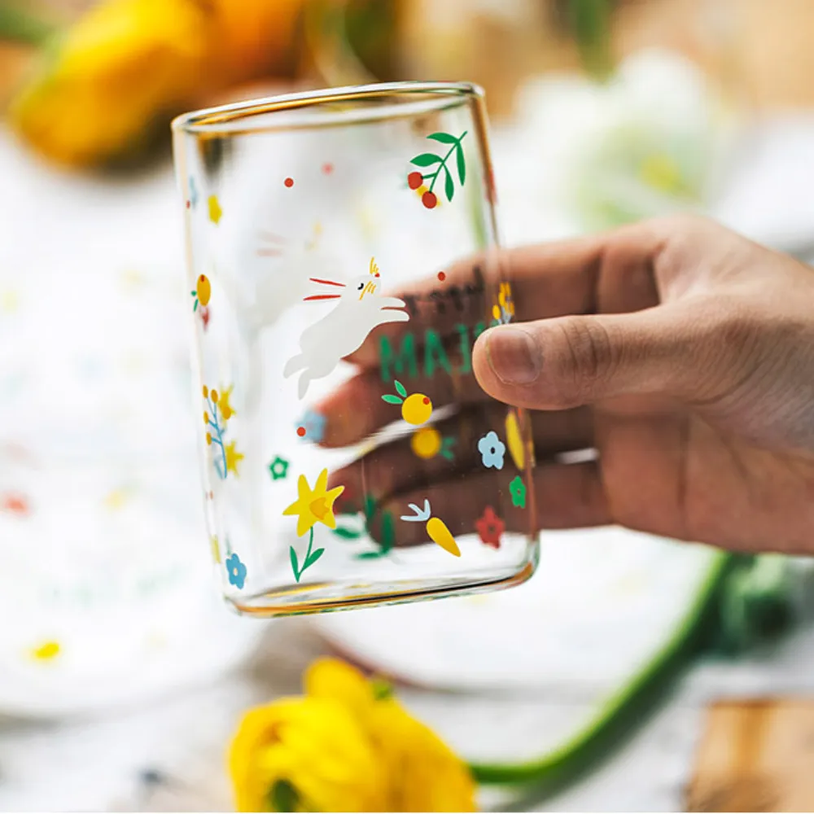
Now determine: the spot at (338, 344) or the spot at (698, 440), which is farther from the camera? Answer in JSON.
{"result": "spot at (698, 440)"}
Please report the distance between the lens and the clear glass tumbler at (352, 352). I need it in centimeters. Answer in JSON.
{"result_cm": 33.9}
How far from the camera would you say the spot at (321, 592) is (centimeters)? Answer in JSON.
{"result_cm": 35.2}
